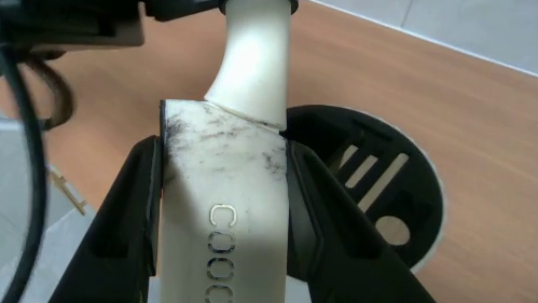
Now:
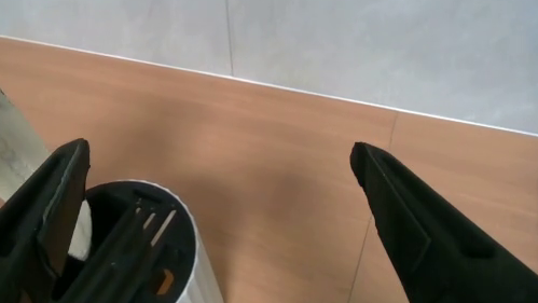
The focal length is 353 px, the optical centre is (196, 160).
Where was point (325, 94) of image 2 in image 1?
[529, 66]
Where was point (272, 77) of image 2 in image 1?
[460, 34]
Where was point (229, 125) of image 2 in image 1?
[390, 81]
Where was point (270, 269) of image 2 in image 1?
hidden
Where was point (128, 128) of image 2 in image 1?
hidden
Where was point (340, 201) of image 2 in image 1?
[530, 196]
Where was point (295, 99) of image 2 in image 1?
[484, 66]
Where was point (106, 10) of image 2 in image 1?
out of view
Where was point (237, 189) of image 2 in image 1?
hidden
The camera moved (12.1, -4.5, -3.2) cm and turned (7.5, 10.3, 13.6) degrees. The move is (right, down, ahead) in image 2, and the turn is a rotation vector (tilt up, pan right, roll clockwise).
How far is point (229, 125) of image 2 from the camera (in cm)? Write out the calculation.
Same point in image 1: (390, 81)
Lens distortion: small
With the camera's turn undone = (390, 81) rotated by (-7.5, -10.3, -13.6) degrees = (295, 100)
Disparity in x = 295 - 229 = 66 px
Pixels from centre = 295 - 196 = 99 px
Depth = (focal length * move right - pixels from centre * move ahead) / disparity = (353 * 12.1 - 99 * (-3.2)) / 66 = (4271.3 - (-316.8)) / 66 = 4588.1 / 66 = 69.5 cm
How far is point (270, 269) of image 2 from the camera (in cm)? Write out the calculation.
Same point in image 1: hidden, so can't triangulate
Depth by eye: about 47.2 cm
